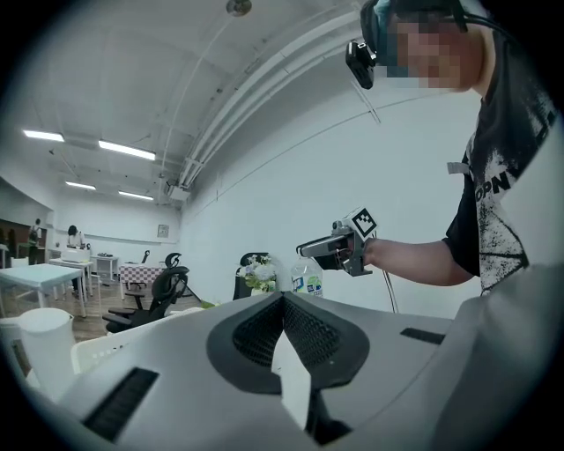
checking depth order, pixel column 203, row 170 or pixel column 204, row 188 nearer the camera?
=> That would be pixel column 204, row 188.
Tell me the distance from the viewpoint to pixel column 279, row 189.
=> 1.28 m from the camera.
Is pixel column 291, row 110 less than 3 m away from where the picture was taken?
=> Yes.
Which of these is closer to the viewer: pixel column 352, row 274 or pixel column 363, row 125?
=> That's pixel column 352, row 274.
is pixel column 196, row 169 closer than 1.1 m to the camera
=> No.
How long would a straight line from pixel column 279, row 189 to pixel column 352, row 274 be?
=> Approximately 1.12 m.
